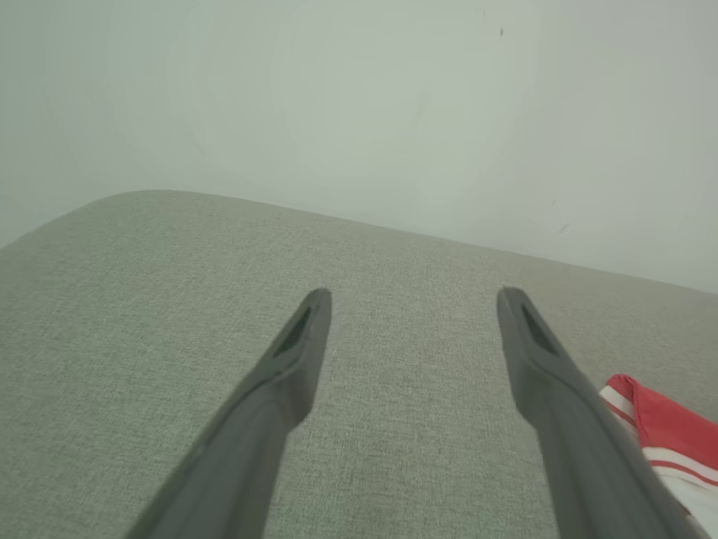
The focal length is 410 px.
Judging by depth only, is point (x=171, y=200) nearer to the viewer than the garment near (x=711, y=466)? no
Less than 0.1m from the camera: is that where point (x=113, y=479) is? no
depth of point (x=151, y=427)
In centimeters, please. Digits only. 22.7
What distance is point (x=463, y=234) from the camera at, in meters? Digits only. 0.671
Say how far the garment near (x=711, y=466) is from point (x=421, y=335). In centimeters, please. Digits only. 20.3
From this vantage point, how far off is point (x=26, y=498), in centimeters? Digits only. 19.3
